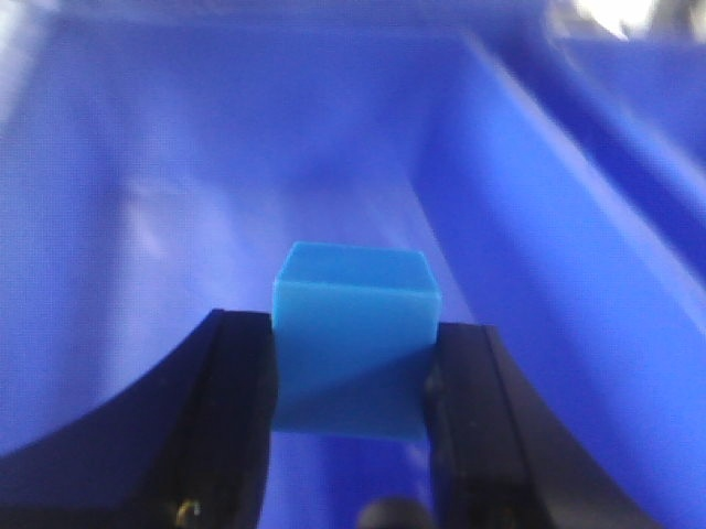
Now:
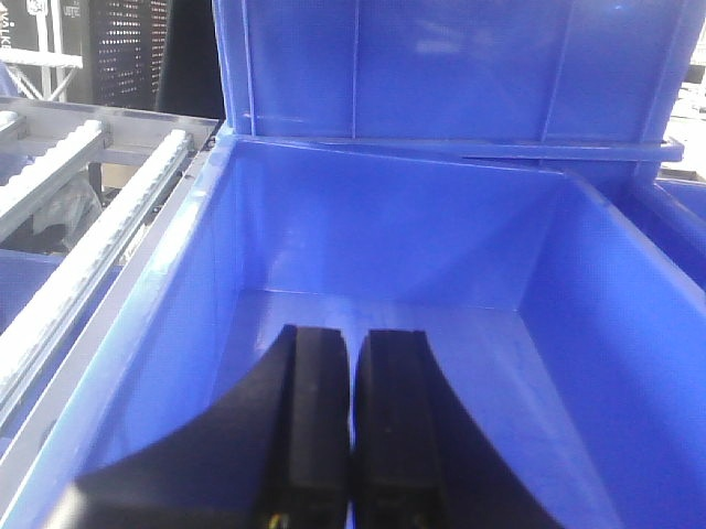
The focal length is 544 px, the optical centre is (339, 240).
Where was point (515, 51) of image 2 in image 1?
out of view
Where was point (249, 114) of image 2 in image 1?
out of view
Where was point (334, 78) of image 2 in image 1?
out of view
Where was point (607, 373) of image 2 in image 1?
[493, 246]
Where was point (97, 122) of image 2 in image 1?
out of view
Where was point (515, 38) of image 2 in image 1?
out of view
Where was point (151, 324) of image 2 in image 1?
out of view
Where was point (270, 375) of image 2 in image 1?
on the gripper
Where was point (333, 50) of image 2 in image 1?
out of view
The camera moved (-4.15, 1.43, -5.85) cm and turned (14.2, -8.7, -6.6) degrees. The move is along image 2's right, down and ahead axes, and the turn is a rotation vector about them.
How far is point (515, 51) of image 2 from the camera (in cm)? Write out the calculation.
Match in image 1: out of view, so can't triangulate
Estimated depth ≈ 50.4 cm
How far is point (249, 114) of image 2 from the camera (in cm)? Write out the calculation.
Match in image 1: out of view, so can't triangulate
Estimated depth ≈ 53.7 cm
